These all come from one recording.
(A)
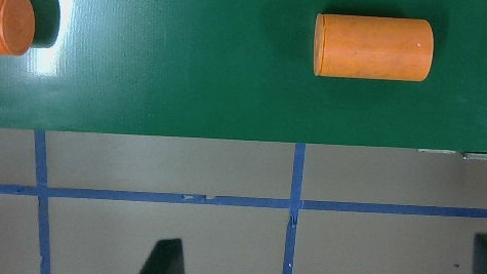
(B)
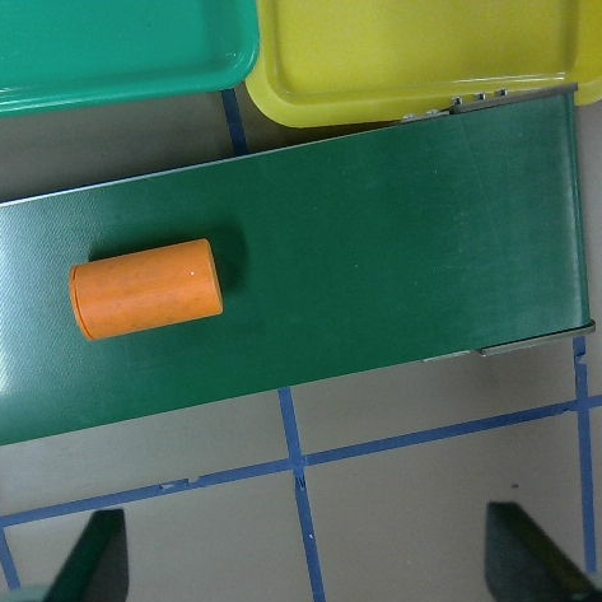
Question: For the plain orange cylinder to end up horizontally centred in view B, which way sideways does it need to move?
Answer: right

